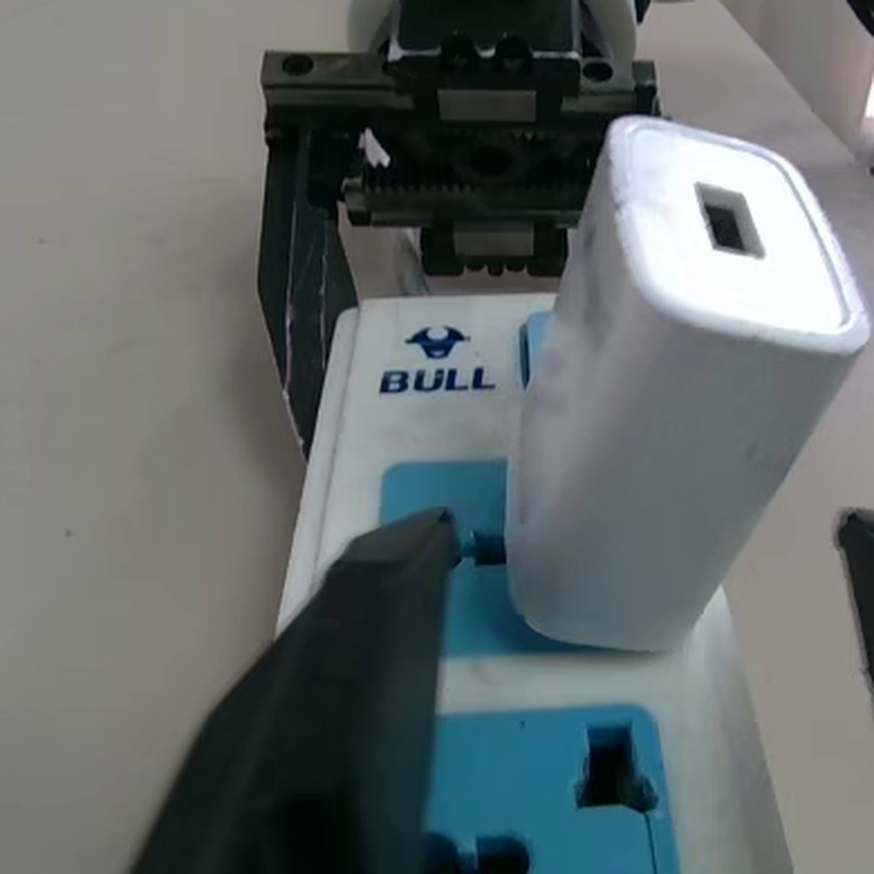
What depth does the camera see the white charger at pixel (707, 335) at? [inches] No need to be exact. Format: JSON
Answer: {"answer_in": 3}
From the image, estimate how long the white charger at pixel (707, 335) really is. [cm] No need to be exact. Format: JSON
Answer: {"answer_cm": 6}
